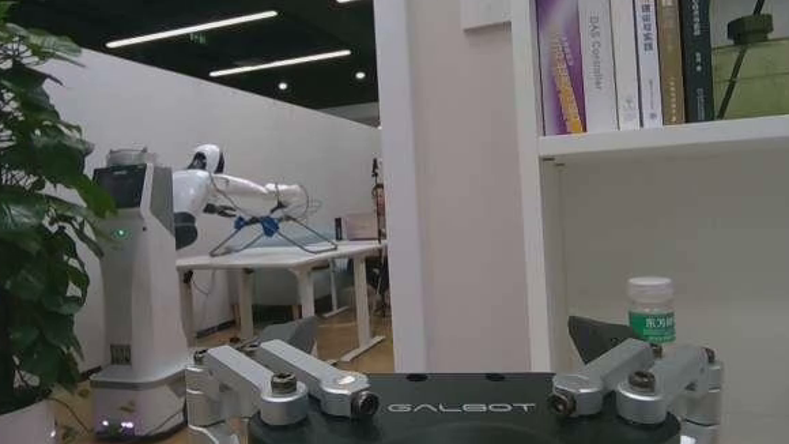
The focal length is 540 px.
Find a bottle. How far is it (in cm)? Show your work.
Location: (652, 312)
Edge pixels: (629, 312), (674, 312)
Apparent size = 674 - 629 = 45 px
Actual size ≈ 3.9 cm
Distance = focal length · actual size / apparent size = 540 · 3.9 / 45 = 46.8 cm
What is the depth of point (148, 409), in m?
2.34
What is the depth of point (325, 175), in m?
5.72
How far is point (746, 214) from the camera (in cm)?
65.6
